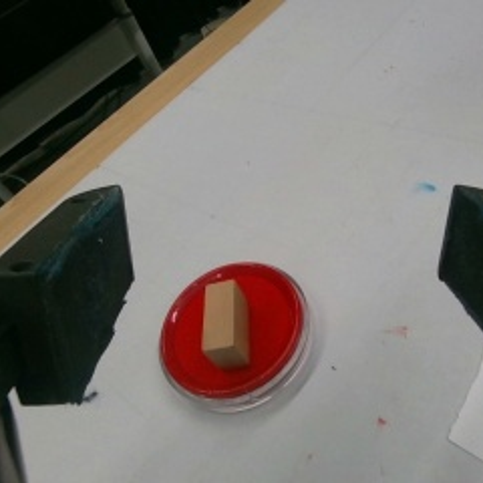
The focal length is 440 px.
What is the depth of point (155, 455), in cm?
20.5
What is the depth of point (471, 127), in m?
0.278
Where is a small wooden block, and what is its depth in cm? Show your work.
Position in the image: (226, 308)
Edges: (225, 282), (225, 367)
Apparent span = 367 − 282 = 85 px
Real span ≈ 3.9 cm
Depth = focal length × real span / apparent span = 440 × 3.9 / 85 = 20.2 cm
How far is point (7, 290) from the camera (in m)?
0.070
